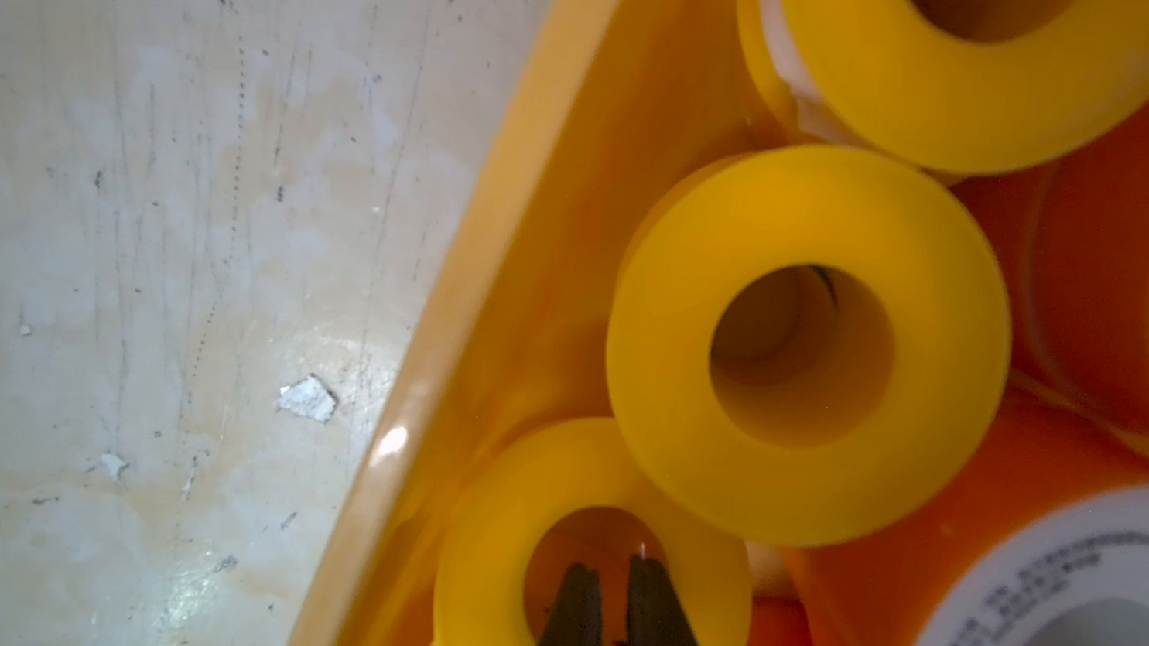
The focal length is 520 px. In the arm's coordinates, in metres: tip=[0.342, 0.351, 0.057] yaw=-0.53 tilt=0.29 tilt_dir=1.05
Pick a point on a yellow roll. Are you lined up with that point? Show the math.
Yellow roll: at (483, 597)
Spot straight below the gripper: (618, 474)
Offset right in the picture ~ -0.023 m
Offset up in the picture ~ 0.002 m
Picture right, in the arm's axes = (cos(yaw), sin(yaw)) = (cos(-0.53), sin(-0.53)) = (0.863, -0.506)
Picture up, in the arm's axes = (-sin(yaw), cos(yaw)) = (0.506, 0.863)
Move = offset right * picture right + offset up * picture up = -0.023 * (0.863, -0.506) + 0.002 * (0.506, 0.863) = (-0.019, 0.013) m
Target = tip + move = (0.342, 0.351) + (-0.019, 0.013) = (0.323, 0.364) m
Length of the move = sqrt((-0.019)**2 + 0.013**2) = 0.023 m
Lined up (within 0.02 m)? 0.023 >= 0.02, so no
